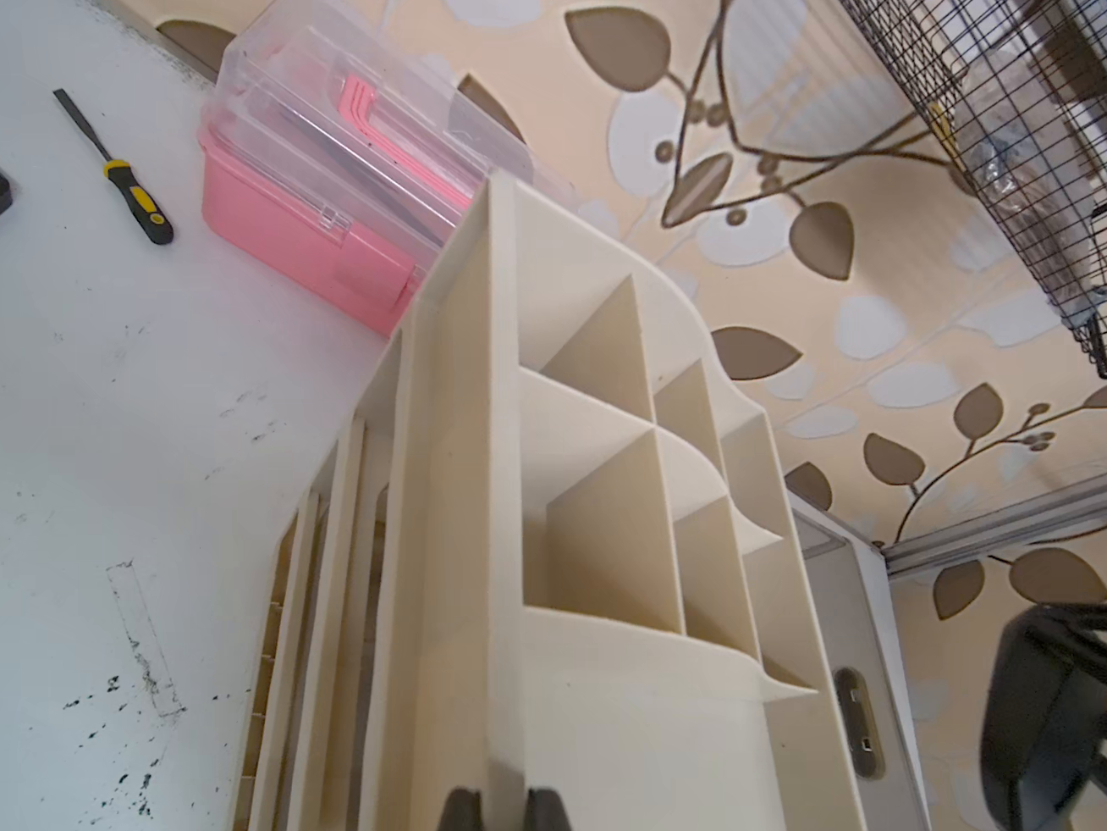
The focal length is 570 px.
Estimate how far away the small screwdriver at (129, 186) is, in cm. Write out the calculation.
Real size ≈ 13.4 cm
Endpoints: (63, 90), (168, 243)
Size in the image = √((168 − 63)² + (243 − 90)²) = 186 px
Depth = focal length × real size ÷ size in the image = 570 × 13.4 ÷ 186 = 41.1 cm
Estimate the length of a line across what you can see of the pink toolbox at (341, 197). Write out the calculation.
Real size ≈ 18.3 cm
Endpoints: (283, 273), (436, 75)
Size in the image = √((436 − 283)² + (273 − 75)²) = 250 px
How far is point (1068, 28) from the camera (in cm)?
36.0
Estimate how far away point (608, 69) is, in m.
0.450
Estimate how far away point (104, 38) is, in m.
0.445
